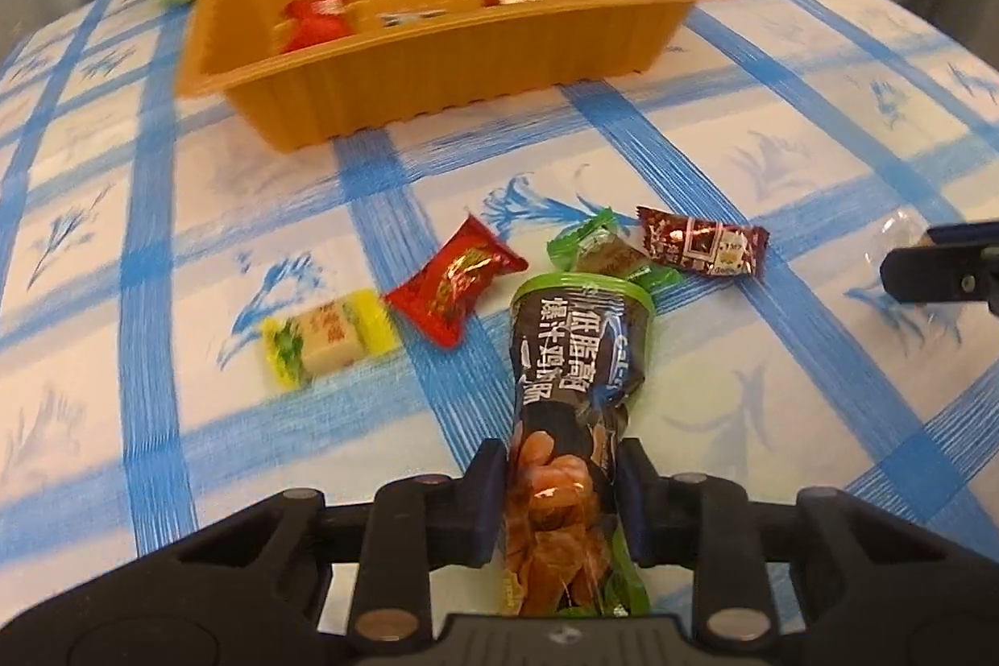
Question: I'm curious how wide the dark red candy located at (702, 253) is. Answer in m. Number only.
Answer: 0.020

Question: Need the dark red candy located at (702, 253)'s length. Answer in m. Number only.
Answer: 0.047

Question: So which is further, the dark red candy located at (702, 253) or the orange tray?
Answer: orange tray

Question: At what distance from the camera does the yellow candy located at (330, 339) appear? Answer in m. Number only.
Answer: 0.194

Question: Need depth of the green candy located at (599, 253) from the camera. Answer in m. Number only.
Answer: 0.216

